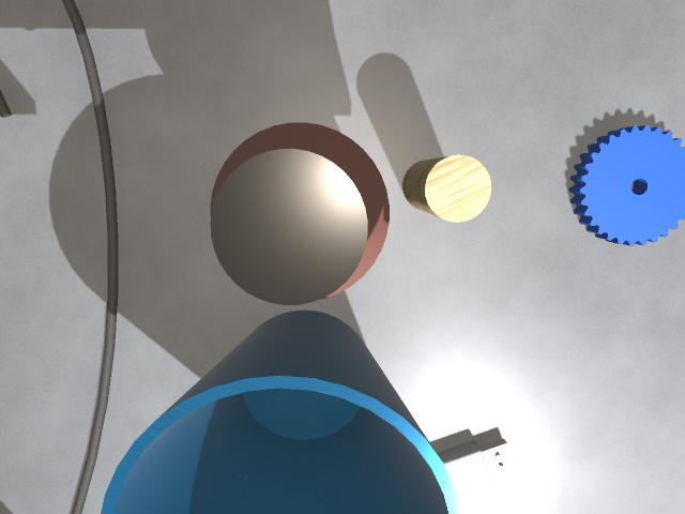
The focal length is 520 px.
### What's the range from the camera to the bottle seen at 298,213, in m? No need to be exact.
approx. 0.10 m

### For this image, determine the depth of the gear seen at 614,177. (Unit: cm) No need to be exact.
approx. 21 cm

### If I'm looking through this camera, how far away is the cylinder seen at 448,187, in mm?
approx. 165 mm

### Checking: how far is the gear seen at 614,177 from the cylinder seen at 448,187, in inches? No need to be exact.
approx. 3 in

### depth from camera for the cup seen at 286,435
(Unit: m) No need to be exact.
approx. 0.23 m

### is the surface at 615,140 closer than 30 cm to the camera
yes

